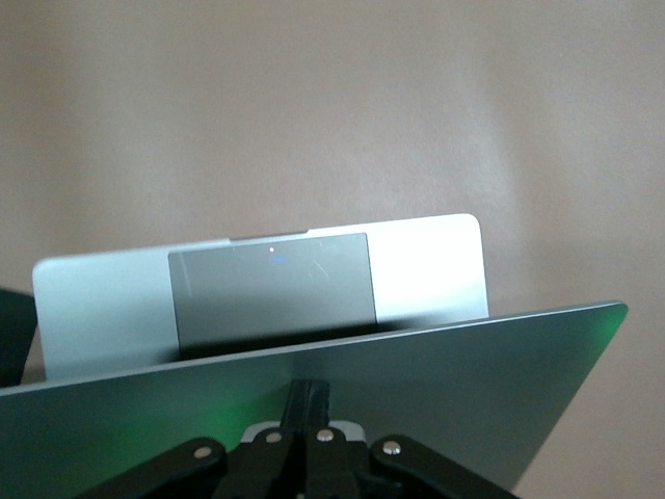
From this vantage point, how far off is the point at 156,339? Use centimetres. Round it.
27 cm
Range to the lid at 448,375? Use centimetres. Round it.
17 cm
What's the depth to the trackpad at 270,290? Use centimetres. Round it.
28 cm
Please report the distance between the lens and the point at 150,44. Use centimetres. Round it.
27 cm
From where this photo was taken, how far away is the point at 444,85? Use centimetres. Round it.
30 cm
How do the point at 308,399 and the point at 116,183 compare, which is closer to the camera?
the point at 308,399
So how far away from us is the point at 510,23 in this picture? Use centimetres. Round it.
30 cm
